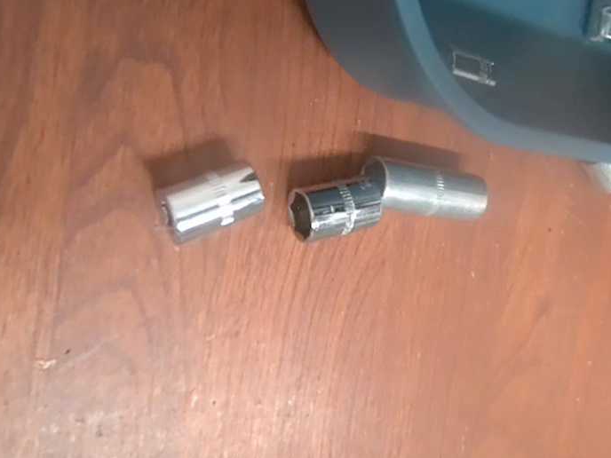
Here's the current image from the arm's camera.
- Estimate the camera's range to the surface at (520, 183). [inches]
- Approx. 10 in.
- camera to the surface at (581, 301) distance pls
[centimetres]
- Approx. 28 cm.
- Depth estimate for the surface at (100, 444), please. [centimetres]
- Approx. 19 cm.
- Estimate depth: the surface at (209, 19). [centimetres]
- Approx. 17 cm.
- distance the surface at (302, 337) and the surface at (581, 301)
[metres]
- Approx. 0.15 m.
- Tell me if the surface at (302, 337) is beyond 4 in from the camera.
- Yes.
